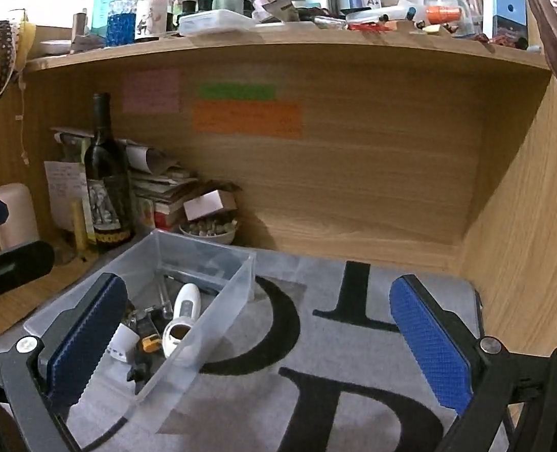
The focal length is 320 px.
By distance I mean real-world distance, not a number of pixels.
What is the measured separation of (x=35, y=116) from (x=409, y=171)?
693 millimetres

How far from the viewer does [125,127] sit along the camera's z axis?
60.4 centimetres

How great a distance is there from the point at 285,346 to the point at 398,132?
1.219ft

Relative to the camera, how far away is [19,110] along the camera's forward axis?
1.309 feet

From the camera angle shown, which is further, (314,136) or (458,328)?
(314,136)

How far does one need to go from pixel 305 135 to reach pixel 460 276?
0.376m

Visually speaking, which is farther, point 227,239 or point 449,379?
point 227,239

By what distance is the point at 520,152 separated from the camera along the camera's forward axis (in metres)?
0.303

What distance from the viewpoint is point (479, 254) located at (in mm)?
425

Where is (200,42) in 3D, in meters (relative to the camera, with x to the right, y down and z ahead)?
(-0.084, -0.198, 0.293)

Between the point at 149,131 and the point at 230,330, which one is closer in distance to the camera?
the point at 230,330

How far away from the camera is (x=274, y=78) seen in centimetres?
49.6

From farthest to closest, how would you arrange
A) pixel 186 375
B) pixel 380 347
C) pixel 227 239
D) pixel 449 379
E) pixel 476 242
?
pixel 227 239, pixel 476 242, pixel 380 347, pixel 186 375, pixel 449 379

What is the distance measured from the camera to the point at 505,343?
11.26 inches

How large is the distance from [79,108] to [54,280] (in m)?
0.370

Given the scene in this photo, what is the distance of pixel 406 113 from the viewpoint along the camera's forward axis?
18.25 inches

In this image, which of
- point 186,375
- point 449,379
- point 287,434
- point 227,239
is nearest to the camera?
point 449,379

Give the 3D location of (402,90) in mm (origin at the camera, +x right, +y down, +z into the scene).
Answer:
(205, -213, 450)

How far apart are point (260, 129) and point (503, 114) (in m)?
0.407

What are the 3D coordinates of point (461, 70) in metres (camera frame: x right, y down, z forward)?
(0.268, -0.212, 0.357)

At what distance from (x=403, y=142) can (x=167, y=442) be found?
1.718 feet

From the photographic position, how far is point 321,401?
0.950 ft

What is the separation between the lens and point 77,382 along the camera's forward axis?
0.068m
